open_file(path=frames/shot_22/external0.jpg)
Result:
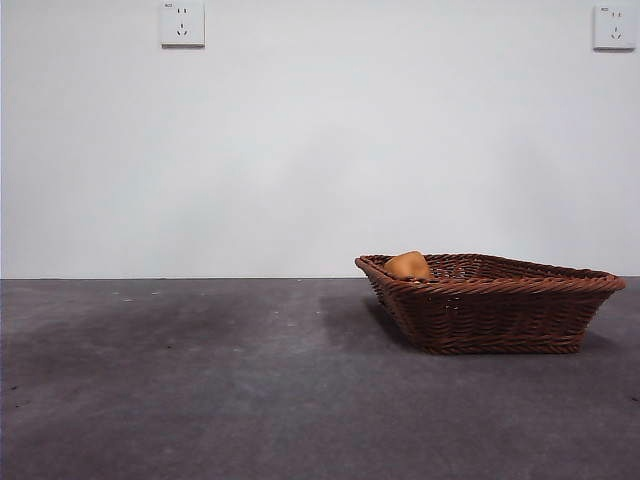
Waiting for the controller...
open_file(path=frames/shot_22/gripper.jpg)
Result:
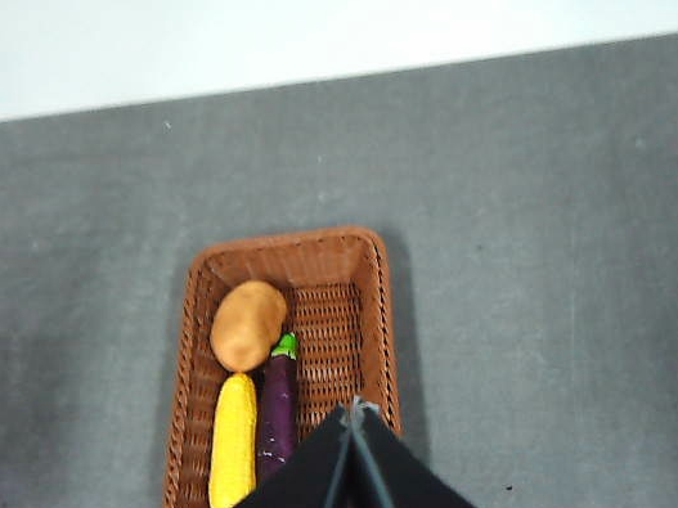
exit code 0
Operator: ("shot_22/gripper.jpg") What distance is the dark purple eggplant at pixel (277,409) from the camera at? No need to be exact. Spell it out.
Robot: fifty centimetres
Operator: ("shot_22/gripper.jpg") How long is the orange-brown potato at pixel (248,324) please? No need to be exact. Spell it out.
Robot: nine centimetres
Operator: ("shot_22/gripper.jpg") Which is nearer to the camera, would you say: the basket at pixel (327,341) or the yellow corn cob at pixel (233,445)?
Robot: the yellow corn cob
